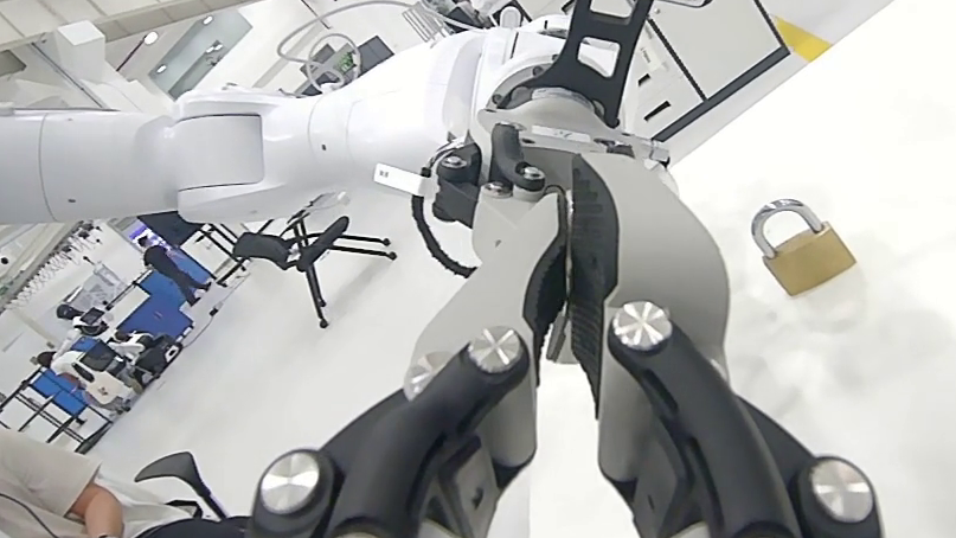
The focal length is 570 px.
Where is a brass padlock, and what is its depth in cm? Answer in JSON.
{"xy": [808, 258], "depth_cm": 33.2}
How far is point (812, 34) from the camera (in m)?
2.158
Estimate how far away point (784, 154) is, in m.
0.460
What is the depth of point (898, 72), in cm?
42.9
